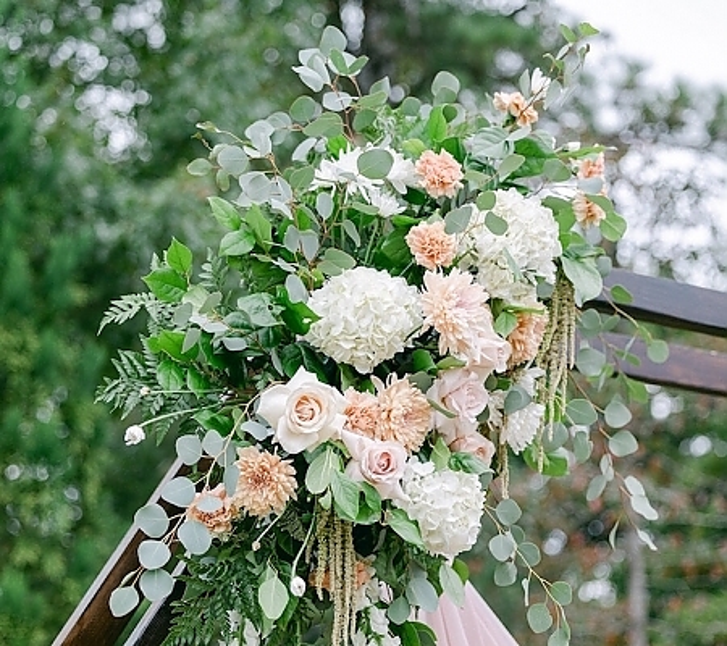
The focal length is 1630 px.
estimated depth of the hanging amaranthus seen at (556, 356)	2.11 m
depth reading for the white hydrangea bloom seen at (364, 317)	1.91 m
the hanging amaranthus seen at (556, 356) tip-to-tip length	0.25 m
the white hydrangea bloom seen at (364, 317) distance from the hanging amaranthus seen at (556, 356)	0.32 m
